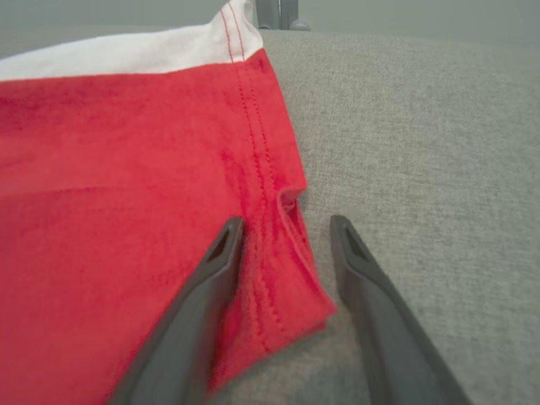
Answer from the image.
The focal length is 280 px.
dist the shorts at x=86, y=197 to the spot at x=93, y=165 ... 17 millimetres
the spot at x=120, y=332 to the spot at x=243, y=296 straight line ... 37 millimetres
measured depth of the shorts at x=86, y=197 ... 108 millimetres
farther target (the spot at x=120, y=332, the spot at x=5, y=134) ... The spot at x=5, y=134
the spot at x=457, y=205 distance to camera ... 98 millimetres
the spot at x=93, y=165 camera range ... 117 millimetres
the spot at x=266, y=160 camera range ... 111 millimetres
the spot at x=243, y=296 depth value ... 84 millimetres
